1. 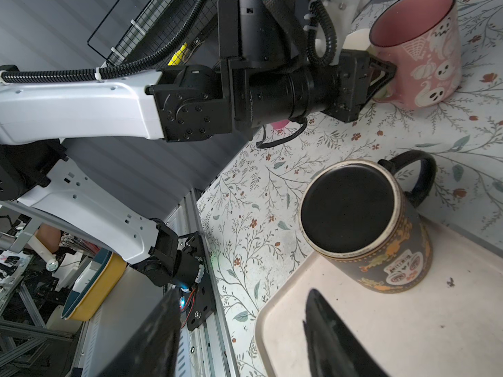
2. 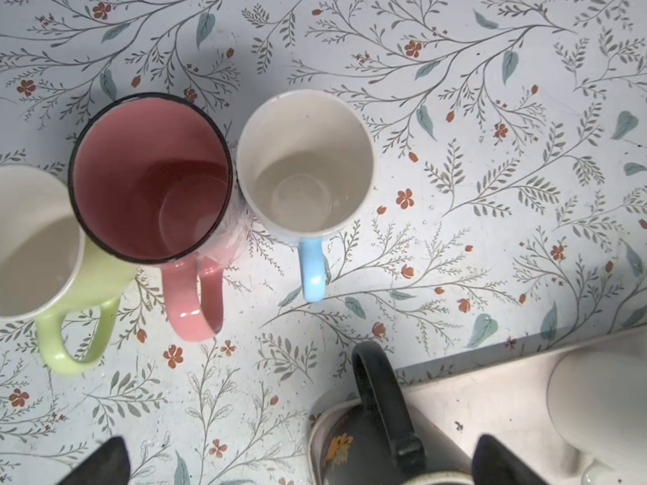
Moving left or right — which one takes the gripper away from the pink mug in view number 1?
left
